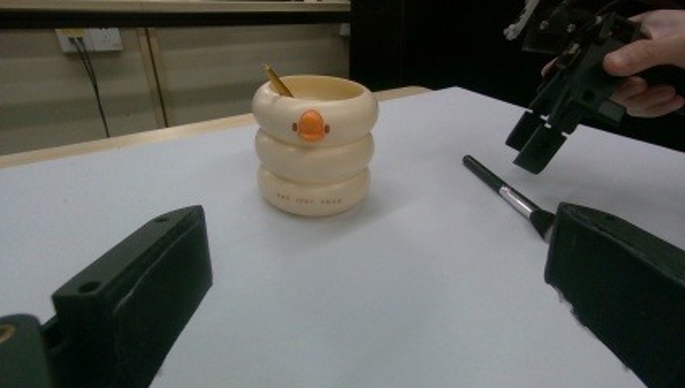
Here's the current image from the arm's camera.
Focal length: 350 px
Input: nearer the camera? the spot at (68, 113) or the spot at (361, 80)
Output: Looks like the spot at (68, 113).
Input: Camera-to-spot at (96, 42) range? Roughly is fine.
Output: About 1137mm.
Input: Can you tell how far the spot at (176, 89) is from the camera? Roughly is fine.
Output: 1383mm from the camera.
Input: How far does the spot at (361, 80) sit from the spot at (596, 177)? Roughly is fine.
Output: That's roughly 1257mm.
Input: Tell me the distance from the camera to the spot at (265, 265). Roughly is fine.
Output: The spot at (265, 265) sits about 247mm away.
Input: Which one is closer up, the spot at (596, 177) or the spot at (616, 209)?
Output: Going with the spot at (616, 209).
